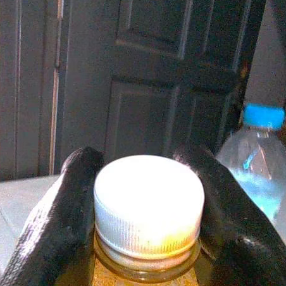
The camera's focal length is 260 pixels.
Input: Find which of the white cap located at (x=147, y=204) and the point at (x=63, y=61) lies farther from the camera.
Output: the point at (x=63, y=61)
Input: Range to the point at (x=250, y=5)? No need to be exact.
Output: 91 centimeters
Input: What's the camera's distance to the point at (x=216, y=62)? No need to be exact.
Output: 86 centimeters
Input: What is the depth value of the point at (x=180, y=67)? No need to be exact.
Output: 75 centimeters
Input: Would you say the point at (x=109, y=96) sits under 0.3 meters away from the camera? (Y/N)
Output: N
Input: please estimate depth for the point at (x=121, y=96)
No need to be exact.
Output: 62 centimeters
